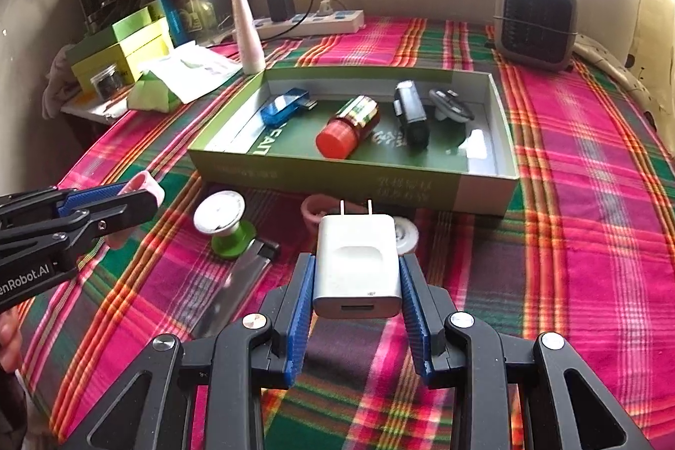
If objects were handed over in order from the top of the image to the bottom, which of the power strip or the white charger would be handed over last?
The white charger.

If someone blew on the green box at (135,22) from the side facing away from the middle of the photo, which way would it drift in the image, right or left?
Right.

